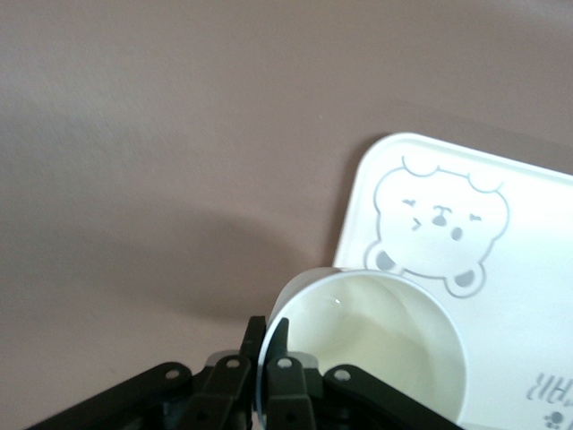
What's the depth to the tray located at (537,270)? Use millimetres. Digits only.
256
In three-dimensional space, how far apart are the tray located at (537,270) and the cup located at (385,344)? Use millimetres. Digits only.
155
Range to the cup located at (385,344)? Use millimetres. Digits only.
183
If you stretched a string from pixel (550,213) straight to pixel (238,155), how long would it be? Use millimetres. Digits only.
228
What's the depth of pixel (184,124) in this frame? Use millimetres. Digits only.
225
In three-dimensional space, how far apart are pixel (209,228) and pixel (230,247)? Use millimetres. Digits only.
19
